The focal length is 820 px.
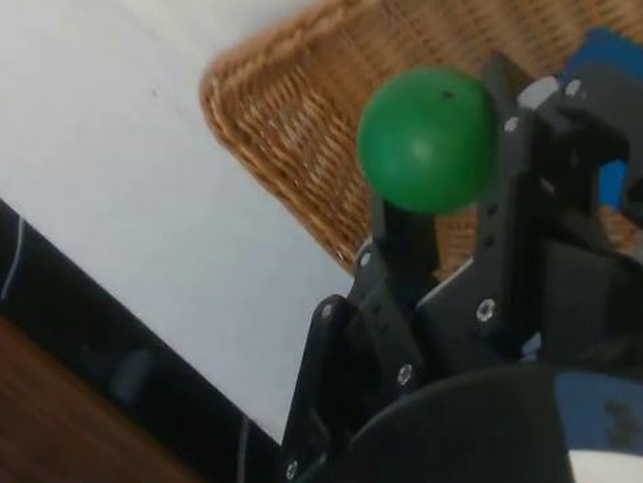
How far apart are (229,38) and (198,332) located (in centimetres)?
26.9

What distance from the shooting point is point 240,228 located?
54.0 cm

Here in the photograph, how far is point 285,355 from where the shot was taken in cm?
62.4

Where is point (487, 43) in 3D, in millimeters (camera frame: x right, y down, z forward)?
(77, -92, 380)

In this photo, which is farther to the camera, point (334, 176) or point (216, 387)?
point (216, 387)

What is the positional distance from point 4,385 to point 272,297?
41.2cm

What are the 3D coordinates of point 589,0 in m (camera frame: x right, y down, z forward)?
(0.116, -0.104, 0.353)

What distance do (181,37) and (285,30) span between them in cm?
12.1

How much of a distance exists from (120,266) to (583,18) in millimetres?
377

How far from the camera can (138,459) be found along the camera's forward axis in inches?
34.97

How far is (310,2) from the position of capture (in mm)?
408

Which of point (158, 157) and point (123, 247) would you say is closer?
point (158, 157)

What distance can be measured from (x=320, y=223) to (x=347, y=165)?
0.036 meters

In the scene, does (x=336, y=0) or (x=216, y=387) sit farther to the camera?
(x=216, y=387)

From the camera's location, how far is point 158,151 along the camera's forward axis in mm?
513

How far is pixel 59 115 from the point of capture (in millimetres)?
515

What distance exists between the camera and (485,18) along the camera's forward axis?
14.64 inches

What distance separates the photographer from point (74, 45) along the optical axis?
1.552 feet

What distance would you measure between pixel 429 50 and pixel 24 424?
0.696 metres

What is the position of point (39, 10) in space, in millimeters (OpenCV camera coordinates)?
(-154, -127, 464)

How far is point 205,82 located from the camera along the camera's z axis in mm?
374

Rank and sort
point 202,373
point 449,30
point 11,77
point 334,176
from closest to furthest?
point 449,30, point 334,176, point 11,77, point 202,373

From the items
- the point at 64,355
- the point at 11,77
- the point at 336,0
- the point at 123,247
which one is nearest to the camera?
the point at 336,0
